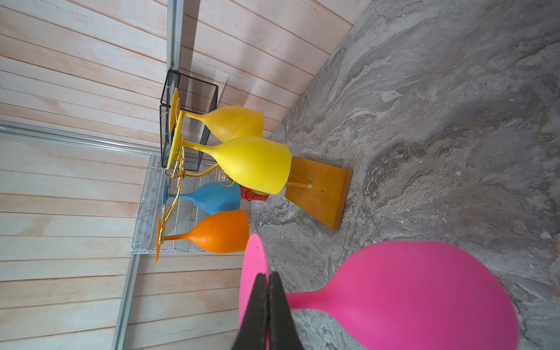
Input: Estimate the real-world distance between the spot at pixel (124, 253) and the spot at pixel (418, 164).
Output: Approximately 89.3 cm.
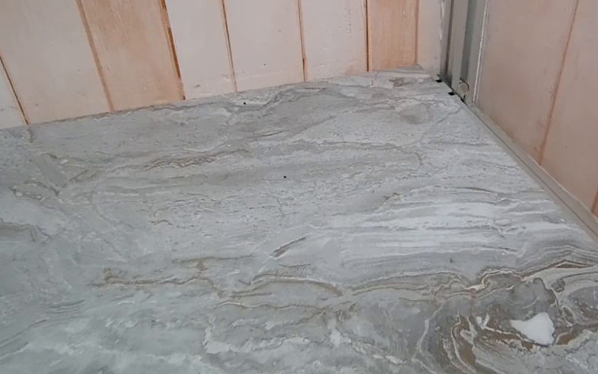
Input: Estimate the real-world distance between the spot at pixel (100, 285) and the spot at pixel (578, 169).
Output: Approximately 36.0 cm.
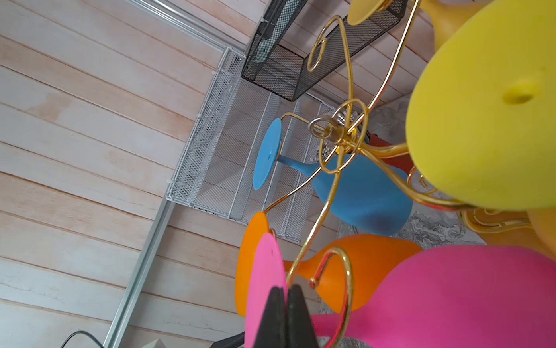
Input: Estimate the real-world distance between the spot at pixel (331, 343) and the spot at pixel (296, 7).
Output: Approximately 37.6 cm.
